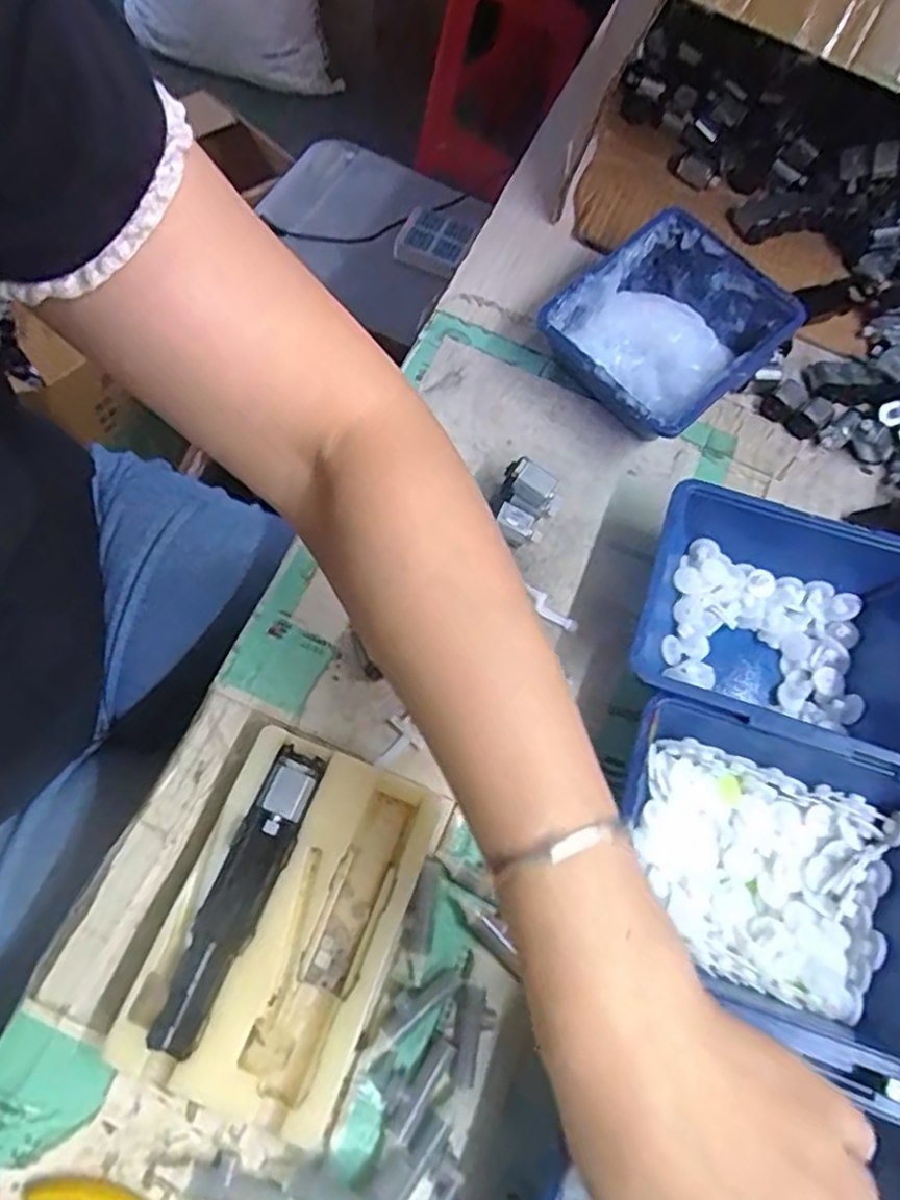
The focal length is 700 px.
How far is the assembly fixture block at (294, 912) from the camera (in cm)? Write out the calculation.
Edge pixels: (359, 759), (208, 1111)
Real size ≈ 16.0 cm
Apparent size = √((359 - 208)² + (1111 - 759)²) = 383 px
Depth = focal length × real size / apparent size = 700 × 16.0 / 383 = 29.2 cm
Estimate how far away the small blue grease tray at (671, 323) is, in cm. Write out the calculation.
Edge pixels: (736, 252), (593, 397)
Real size ≈ 12.4 cm
Apparent size = √((736 - 593)² + (397 - 252)²) = 204 px
Depth = focal length × real size / apparent size = 700 × 12.4 / 204 = 42.5 cm
